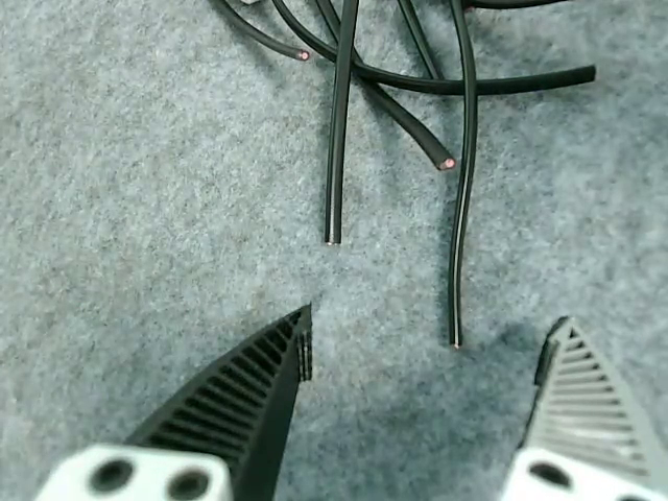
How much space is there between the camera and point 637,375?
11.5 cm

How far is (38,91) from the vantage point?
0.215 m

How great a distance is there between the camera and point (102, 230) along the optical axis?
18.0cm

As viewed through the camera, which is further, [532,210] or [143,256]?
[143,256]

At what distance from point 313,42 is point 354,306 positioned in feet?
0.321

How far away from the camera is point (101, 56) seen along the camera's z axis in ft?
0.681

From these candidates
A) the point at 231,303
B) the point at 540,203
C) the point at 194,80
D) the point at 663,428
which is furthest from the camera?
the point at 194,80

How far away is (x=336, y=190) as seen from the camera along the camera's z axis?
0.150 meters

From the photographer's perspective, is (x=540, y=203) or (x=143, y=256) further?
(x=143, y=256)

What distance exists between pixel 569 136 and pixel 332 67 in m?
0.081

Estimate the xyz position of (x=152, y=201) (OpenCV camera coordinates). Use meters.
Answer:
(-0.067, -0.018, 0.176)

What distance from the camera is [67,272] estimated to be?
179mm

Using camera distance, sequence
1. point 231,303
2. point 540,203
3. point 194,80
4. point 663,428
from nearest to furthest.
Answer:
point 663,428, point 540,203, point 231,303, point 194,80

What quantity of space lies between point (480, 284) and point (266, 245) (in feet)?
0.225

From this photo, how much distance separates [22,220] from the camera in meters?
0.195

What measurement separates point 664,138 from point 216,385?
131 mm

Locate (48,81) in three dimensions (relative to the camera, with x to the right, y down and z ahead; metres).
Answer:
(-0.129, -0.076, 0.214)

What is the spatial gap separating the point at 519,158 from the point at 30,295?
0.596 feet

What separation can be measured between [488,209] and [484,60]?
5.0 centimetres

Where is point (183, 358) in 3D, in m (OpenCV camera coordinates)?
(-0.049, 0.035, 0.154)

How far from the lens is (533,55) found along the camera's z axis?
0.476 ft

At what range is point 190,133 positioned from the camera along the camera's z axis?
17.9 centimetres

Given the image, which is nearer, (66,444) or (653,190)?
(653,190)
